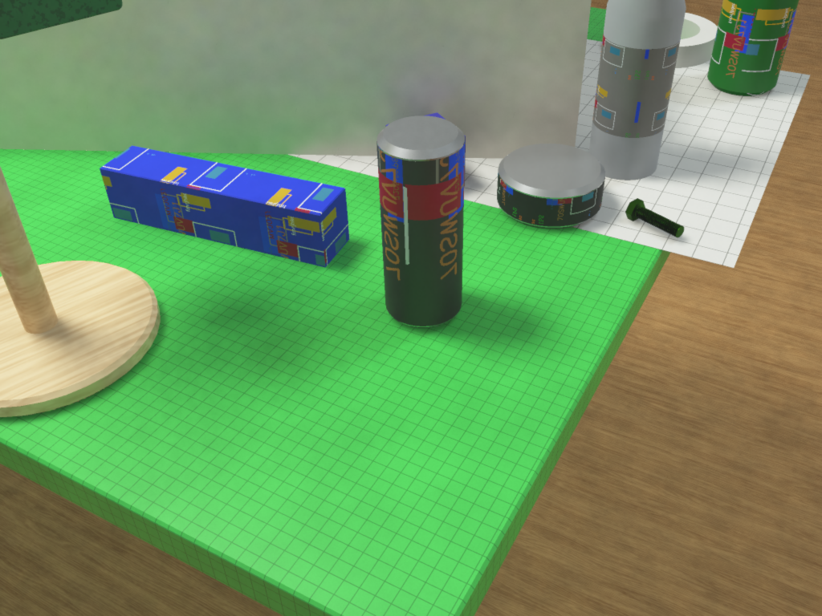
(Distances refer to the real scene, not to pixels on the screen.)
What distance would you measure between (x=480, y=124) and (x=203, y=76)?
0.245 metres

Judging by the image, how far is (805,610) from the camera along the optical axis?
4.549 ft

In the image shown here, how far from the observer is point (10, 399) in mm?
491

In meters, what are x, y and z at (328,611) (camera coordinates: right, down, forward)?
(-0.040, 0.146, 0.394)

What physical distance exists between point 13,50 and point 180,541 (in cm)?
49.8

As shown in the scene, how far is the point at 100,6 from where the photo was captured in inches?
18.69

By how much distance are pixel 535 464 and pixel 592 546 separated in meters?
1.122

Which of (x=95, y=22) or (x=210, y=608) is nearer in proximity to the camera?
(x=95, y=22)

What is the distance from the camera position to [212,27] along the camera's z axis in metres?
0.685

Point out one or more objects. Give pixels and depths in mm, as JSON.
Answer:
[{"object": "can", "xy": [550, 185], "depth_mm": 630}]

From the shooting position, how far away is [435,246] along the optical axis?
510mm

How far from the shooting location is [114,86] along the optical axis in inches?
28.57

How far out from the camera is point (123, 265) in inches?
24.50

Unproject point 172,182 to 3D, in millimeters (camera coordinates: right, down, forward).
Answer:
(-182, -96, 625)

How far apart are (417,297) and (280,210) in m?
0.133

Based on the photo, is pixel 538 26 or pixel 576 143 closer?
pixel 538 26

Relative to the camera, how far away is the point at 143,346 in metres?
0.534

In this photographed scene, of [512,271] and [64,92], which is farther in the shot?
[64,92]
